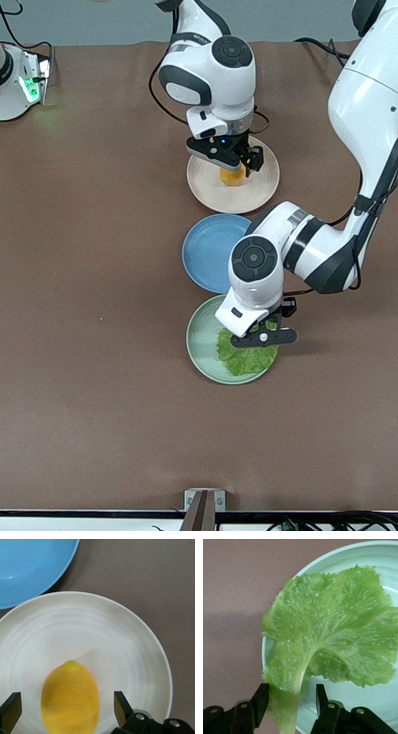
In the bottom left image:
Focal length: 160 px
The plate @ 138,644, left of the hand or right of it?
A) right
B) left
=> A
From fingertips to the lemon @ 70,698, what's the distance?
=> 0.9 centimeters.
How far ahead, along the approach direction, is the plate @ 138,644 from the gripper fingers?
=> 1.2 centimeters.
